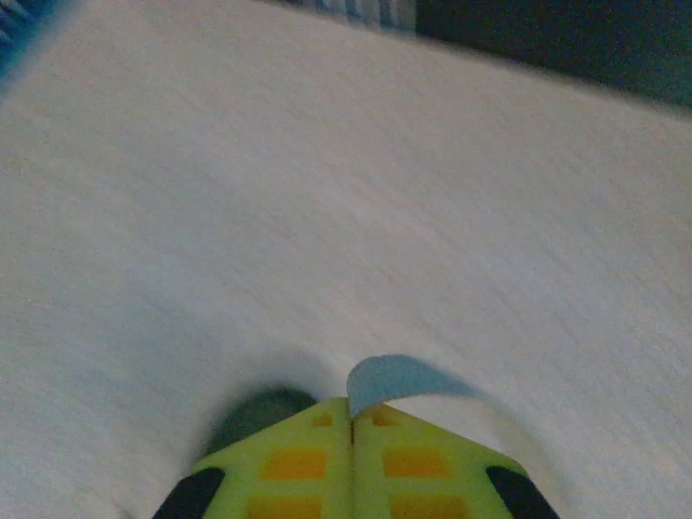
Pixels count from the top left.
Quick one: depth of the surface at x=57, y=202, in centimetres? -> 39.3 cm
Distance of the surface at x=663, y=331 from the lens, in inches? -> 11.1 in
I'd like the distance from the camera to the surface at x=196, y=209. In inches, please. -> 14.4 in
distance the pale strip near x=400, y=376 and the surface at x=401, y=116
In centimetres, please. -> 21.7 cm
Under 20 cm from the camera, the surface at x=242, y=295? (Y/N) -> N
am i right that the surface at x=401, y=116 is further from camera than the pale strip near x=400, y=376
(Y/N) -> Y
